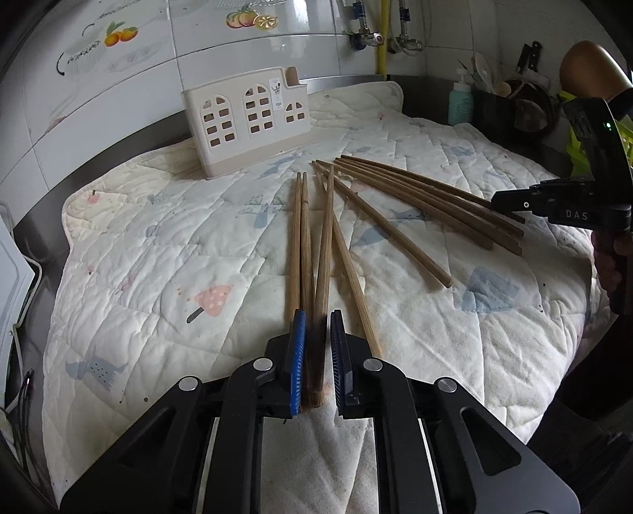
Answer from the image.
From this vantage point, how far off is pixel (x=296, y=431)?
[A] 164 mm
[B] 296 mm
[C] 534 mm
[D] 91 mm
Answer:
D
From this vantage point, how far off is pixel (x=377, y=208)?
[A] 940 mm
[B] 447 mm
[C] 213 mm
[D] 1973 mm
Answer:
C
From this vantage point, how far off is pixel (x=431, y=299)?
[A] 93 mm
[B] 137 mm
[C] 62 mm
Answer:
B
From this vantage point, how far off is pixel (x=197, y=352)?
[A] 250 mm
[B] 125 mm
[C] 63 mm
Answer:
B
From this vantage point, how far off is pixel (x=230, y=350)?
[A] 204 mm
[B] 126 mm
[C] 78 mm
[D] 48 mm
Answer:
B
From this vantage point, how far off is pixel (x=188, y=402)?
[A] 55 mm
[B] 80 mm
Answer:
A
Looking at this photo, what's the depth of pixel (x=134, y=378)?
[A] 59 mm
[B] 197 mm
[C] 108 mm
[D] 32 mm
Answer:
C
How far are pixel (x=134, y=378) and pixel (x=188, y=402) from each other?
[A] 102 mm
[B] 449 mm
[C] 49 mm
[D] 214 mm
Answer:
A
